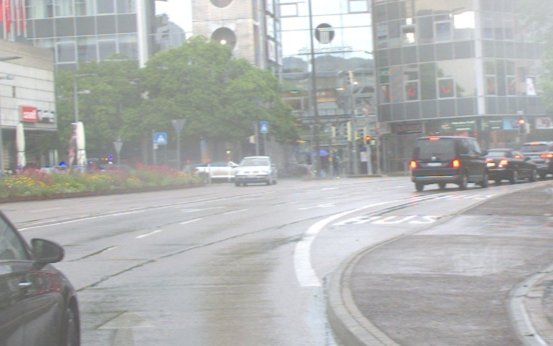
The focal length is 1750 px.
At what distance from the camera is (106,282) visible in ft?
70.2

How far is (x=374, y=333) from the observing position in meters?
13.2

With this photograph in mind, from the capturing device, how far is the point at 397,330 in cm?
1327

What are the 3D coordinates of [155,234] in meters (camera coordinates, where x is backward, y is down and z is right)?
(-33.85, 1.17, -2.33)

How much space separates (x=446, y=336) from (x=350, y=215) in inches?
1048

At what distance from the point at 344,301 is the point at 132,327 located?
6.33 feet

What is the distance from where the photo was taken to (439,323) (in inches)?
550

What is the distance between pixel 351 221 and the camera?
120 ft

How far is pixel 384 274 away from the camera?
63.5 ft

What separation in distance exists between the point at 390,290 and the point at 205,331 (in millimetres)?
2612

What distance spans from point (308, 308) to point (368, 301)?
4.31 feet

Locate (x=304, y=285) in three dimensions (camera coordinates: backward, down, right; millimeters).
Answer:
(-19945, 1278, 322)

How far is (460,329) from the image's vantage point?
13.7 meters

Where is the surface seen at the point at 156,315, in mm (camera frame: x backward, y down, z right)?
(-16615, 1334, -1138)

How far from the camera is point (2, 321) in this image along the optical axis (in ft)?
22.2

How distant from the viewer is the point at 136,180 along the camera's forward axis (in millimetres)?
75195
